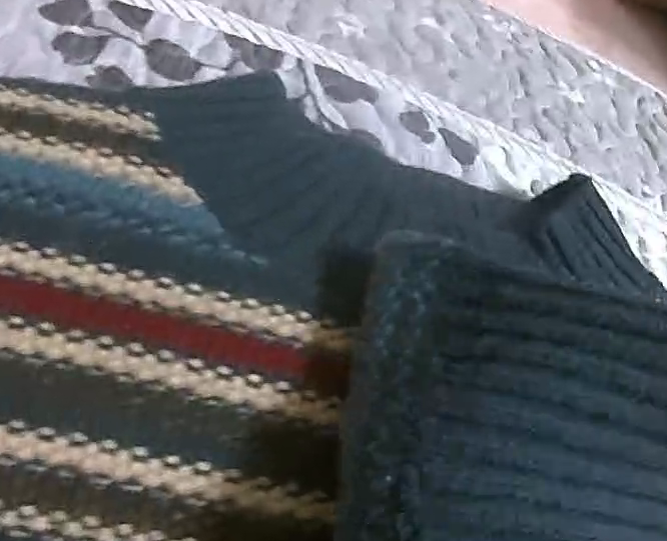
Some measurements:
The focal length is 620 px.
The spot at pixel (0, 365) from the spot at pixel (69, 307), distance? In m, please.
0.022 m

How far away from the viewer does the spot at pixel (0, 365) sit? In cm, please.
12.5 cm

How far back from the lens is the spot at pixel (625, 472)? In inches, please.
4.6 in

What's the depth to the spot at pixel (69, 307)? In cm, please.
14.0 cm

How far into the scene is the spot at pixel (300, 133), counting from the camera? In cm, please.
20.6 cm

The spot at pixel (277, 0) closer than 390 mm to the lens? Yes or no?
yes

